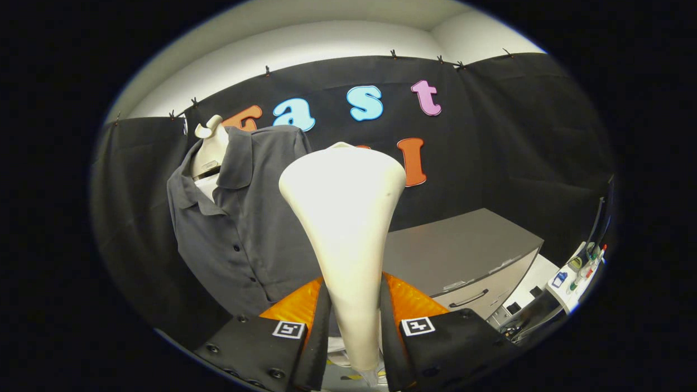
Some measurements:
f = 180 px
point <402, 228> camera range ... 1107 millimetres
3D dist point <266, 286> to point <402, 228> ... 920 millimetres
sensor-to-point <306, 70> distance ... 810 millimetres
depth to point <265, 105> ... 842 millimetres
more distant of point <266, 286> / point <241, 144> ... point <266, 286>
